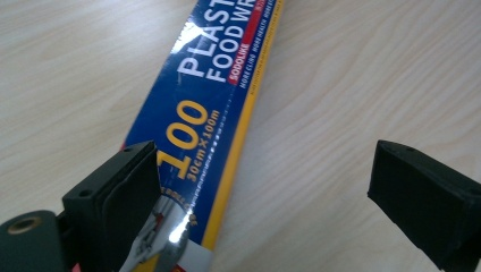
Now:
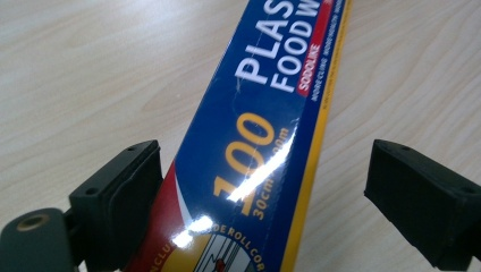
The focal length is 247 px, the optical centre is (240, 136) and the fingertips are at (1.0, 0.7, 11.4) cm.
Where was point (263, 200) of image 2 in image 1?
[196, 166]
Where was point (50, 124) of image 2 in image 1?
[26, 126]
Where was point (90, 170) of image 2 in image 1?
[62, 164]
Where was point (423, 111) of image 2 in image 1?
[362, 99]
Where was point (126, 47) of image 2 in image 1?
[95, 57]
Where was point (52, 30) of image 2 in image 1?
[28, 45]
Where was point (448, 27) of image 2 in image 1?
[384, 28]
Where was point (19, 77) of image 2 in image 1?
out of view
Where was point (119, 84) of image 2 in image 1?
[89, 89]
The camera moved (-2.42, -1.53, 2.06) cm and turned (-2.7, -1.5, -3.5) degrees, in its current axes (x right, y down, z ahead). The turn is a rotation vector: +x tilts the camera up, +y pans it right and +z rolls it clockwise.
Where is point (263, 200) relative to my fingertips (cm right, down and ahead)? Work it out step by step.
Same point in image 1: (196, 166)
Lens distortion: small
Without the rotation = (196, 166) rotated by (2.7, 1.5, 3.5) degrees = (201, 152)
Shift in x = 201 - 263 = -62 px
Pixels from centre = 201 - 240 = -39 px
Depth = (focal length * move right - pixels from centre * move ahead) / shift = (247 * (-2.42) - (-39) * 2.06) / (-62) = (-597.74 - (-80.34)) / (-62) = -517.4 / (-62) = 8.3 cm
Right of the camera = (x - centre x) * depth / focal length = (263 - 240) * 8.3 / 247 = 0.8 cm
Down from the camera = (y - centre y) * depth / focal length = (200 - 136) * 8.3 / 247 = 2.2 cm
Offset = (right, down, depth) - fingertips = (0.8, 2.2, 8.3) - (1.0, 0.7, 11.4) = (-0.2, 1.5, -3.1) cm
Between the fingers? maybe
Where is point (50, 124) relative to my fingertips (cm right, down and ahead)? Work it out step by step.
Same point in image 1: (26, 126)
Lens distortion: small
Without the rotation = (26, 126) rotated by (2.7, 1.5, 3.5) degrees = (38, 102)
Shift in y = 102 - 124 = -22 px
Pixels from centre = 102 - 136 = -34 px
Depth = (focal length * move down - pixels from centre * move ahead) / shift = (247 * (-1.53) - (-34) * 2.06) / (-22) = (-377.91 - (-70.04)) / (-22) = -307.87 / (-22) = 14.0 cm
Right of the camera = (x - centre x) * depth / focal length = (50 - 240) * 14.0 / 247 = -10.8 cm
Down from the camera = (y - centre y) * depth / focal length = (124 - 136) * 14.0 / 247 = -0.7 cm
Offset = (right, down, depth) - fingertips = (-10.8, -0.7, 14.0) - (1.0, 0.7, 11.4) = (-11.8, -1.4, 2.6) cm
Between the fingers? no
